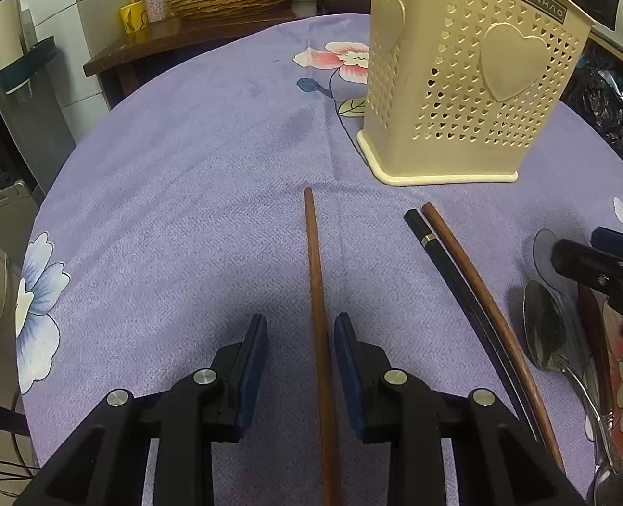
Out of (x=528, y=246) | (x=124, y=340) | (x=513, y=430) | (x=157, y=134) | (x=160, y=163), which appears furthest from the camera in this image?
(x=157, y=134)

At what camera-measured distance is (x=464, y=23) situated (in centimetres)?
9.1

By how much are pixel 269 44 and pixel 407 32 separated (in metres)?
0.310

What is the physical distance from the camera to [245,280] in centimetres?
13.9

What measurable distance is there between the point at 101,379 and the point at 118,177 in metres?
0.145

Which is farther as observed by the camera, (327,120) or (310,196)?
(327,120)

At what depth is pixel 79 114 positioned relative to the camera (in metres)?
0.599

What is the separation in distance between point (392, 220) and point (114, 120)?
28.0 cm

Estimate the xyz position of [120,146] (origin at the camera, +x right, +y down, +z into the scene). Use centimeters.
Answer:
(-16.3, -9.1, 20.2)

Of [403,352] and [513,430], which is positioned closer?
[513,430]

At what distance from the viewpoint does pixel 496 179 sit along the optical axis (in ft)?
0.616

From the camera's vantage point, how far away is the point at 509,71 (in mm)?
111

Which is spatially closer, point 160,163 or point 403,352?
point 403,352

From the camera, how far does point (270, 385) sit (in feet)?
0.370

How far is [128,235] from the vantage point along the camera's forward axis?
0.150 metres

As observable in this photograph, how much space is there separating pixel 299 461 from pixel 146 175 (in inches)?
7.69

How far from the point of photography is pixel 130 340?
0.118m

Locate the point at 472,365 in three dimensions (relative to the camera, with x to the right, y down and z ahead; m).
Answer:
(0.077, 0.053, 0.118)

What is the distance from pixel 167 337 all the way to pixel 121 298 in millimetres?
36

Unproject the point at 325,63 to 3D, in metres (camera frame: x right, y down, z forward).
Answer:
(0.019, -0.219, 0.292)

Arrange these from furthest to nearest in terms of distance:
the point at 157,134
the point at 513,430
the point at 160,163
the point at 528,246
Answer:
1. the point at 157,134
2. the point at 160,163
3. the point at 528,246
4. the point at 513,430

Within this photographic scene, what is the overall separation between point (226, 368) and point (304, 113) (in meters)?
0.204

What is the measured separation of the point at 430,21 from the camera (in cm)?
9.2
